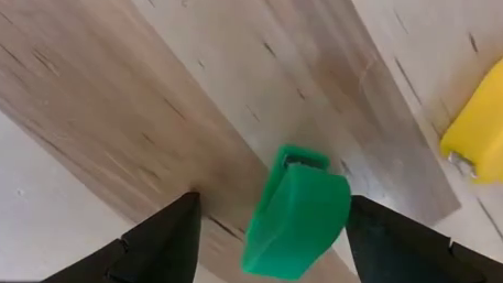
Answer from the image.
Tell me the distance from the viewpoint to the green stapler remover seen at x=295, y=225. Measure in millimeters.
88
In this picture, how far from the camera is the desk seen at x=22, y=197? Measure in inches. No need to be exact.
4
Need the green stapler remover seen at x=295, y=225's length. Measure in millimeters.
37
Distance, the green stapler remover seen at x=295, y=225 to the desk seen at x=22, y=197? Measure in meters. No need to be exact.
0.08
